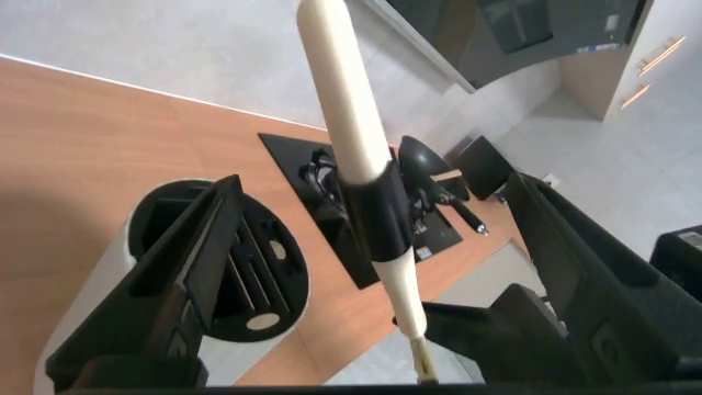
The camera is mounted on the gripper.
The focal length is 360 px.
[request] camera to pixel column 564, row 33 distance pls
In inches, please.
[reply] Looking through the camera, pixel column 564, row 33 is about 35.8 in away.
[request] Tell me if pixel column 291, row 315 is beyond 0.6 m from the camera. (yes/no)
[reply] no
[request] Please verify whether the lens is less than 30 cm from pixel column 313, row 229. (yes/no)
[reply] no
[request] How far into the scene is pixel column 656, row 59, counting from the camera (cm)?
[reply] The distance between the lens and pixel column 656, row 59 is 126.7 cm.
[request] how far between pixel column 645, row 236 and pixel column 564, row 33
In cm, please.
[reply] In the real scene, pixel column 645, row 236 and pixel column 564, row 33 are separated by 126.4 cm, point to point.
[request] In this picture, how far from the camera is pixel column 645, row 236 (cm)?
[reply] Measured from the camera, pixel column 645, row 236 is 165.2 cm away.
